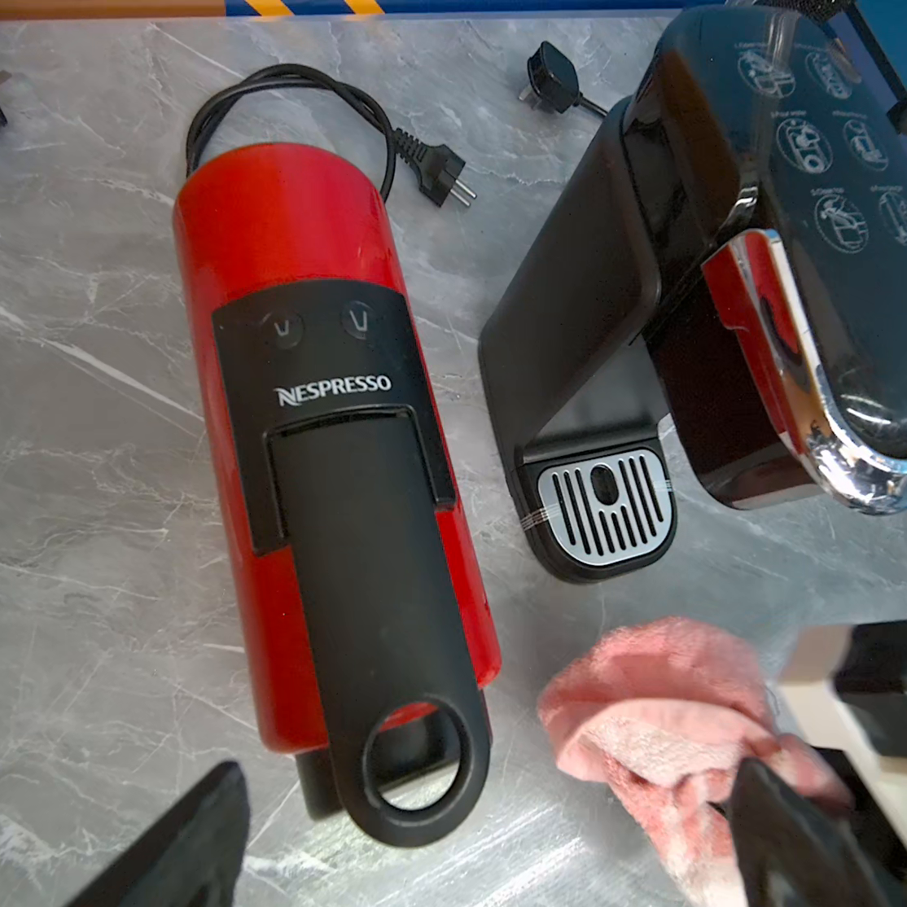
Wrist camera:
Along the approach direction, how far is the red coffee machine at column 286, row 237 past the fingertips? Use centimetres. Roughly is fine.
13

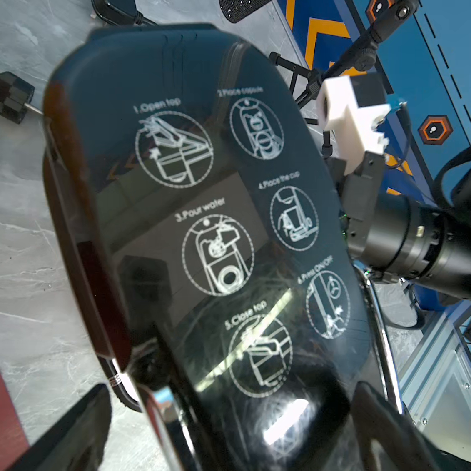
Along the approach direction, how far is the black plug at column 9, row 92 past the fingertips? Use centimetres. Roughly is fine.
21

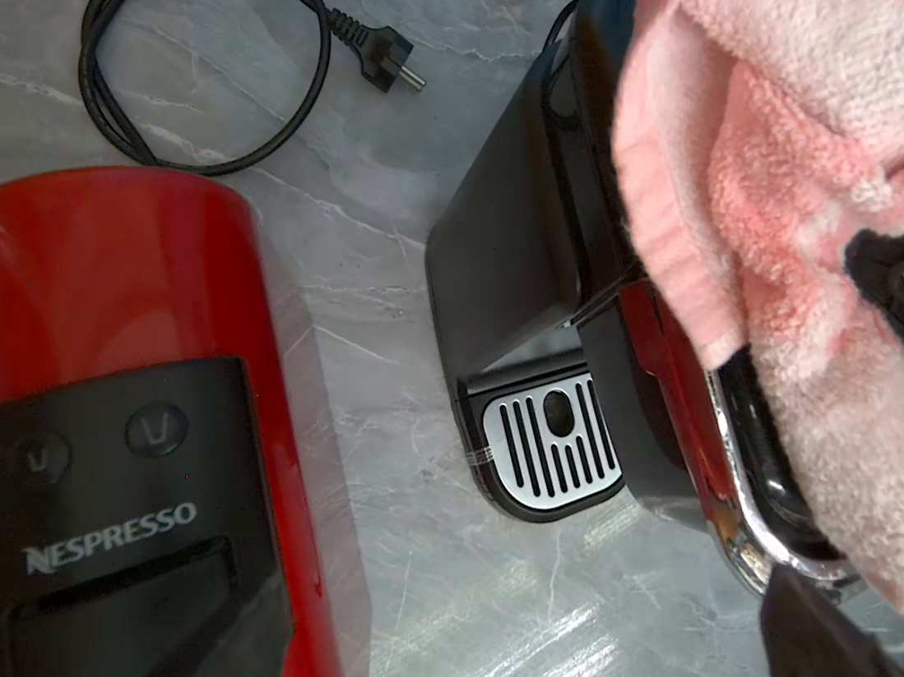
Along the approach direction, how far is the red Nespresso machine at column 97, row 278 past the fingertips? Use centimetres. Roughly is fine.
7

